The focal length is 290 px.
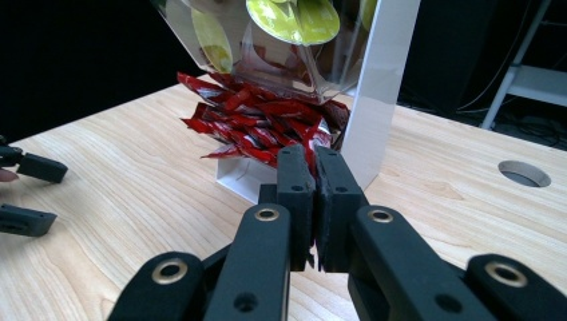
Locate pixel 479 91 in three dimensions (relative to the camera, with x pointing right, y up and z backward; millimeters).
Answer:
(1124, 393, -1651)

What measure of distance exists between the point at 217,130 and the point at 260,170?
110 mm

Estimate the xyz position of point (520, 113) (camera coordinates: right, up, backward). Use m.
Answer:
(1.462, 0.291, -1.772)

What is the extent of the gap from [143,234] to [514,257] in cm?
32.3

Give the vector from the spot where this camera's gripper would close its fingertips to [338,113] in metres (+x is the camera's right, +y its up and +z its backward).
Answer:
(0.033, 0.042, -0.103)

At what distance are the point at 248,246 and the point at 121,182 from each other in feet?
1.04

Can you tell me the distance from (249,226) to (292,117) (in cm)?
15.3

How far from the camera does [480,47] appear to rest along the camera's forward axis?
127.8cm

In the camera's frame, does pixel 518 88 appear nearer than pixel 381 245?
No

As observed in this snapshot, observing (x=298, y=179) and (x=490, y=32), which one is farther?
(x=490, y=32)

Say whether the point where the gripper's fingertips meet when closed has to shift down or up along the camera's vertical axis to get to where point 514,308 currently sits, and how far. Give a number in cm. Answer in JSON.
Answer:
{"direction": "down", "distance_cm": 1.8}

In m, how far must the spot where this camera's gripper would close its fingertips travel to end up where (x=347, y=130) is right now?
0.11

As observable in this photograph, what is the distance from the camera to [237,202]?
0.978 ft

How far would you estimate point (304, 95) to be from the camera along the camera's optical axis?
0.611 ft

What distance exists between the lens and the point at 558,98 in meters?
1.30

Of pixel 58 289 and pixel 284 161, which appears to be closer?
pixel 284 161

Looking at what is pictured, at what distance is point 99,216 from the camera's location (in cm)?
28.5

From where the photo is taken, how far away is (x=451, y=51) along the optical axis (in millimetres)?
1407

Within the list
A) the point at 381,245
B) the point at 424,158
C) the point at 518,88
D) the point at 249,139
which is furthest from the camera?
the point at 518,88

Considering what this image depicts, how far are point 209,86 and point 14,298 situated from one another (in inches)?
8.66

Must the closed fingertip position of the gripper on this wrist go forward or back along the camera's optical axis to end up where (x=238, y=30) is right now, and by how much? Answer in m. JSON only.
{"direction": "forward", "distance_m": 0.057}

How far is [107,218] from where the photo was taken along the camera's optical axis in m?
0.28

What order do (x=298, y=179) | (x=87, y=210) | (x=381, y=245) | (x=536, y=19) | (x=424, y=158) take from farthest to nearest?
(x=536, y=19), (x=424, y=158), (x=87, y=210), (x=298, y=179), (x=381, y=245)

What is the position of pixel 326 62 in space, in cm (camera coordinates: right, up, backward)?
(2.6, 5.8, -17.3)

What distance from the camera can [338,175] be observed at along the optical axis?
0.09 meters

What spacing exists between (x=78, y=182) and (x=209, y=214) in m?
0.17

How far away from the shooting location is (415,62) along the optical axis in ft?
5.40
